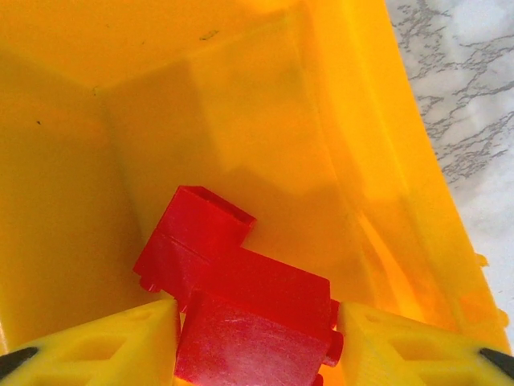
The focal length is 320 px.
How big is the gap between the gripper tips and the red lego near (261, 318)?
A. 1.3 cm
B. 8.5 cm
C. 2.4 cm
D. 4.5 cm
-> A
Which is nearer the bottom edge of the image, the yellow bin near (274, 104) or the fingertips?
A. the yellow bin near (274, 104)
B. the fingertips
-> B
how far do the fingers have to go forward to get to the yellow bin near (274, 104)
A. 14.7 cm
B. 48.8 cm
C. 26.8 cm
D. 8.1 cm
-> D
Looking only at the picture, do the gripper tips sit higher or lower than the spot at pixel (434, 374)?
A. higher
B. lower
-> A
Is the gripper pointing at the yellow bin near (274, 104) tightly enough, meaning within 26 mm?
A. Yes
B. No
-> B
